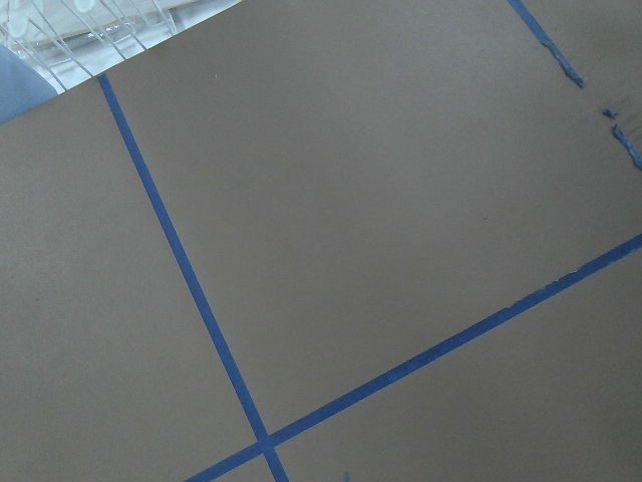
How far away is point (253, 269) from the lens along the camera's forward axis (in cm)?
42.3

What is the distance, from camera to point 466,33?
1.501ft

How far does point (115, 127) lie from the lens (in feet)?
1.533

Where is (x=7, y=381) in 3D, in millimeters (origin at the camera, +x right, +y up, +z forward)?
(-283, -124, 419)

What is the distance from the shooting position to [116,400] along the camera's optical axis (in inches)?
16.01

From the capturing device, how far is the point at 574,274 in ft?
1.306

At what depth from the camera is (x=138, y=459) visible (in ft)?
1.293

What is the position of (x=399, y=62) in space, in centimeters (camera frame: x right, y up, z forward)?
(7.7, 17.7, 45.7)

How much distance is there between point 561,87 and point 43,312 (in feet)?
1.723

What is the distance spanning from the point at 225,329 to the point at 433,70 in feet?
1.029

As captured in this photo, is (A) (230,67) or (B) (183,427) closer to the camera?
(B) (183,427)

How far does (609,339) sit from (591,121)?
0.646 feet

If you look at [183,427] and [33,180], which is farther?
[33,180]

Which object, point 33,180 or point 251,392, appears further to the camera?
point 33,180

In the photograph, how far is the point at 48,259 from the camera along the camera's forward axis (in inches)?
17.40

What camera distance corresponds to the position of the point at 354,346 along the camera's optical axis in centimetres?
40.0

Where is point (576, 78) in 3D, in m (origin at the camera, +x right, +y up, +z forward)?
(0.239, 0.155, 0.437)

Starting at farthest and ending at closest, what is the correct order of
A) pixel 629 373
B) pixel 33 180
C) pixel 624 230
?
pixel 33 180 > pixel 624 230 > pixel 629 373

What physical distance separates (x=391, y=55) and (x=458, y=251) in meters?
0.204

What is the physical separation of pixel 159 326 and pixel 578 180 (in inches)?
15.59

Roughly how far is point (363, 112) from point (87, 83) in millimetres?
287

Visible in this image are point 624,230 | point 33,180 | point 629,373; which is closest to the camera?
point 629,373

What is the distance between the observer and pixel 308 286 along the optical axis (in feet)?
1.362
